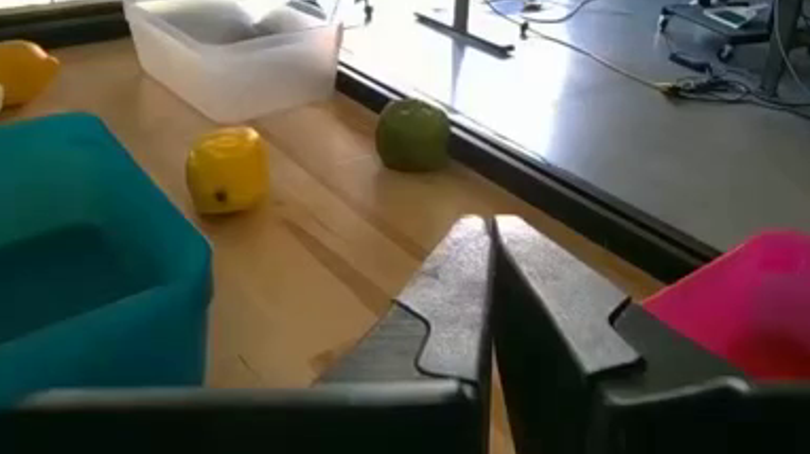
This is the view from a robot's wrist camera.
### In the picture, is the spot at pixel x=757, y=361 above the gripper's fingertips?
No

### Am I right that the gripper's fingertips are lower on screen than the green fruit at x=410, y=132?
Yes

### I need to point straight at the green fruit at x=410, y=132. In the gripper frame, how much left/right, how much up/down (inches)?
1.1 in left / 4.4 in down

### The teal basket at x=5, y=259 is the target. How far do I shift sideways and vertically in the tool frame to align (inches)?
9.4 in left / 5.4 in down

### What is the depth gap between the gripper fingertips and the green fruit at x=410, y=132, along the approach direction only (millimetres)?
Around 336 mm

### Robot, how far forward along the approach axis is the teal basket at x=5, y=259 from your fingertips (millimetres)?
Around 215 mm

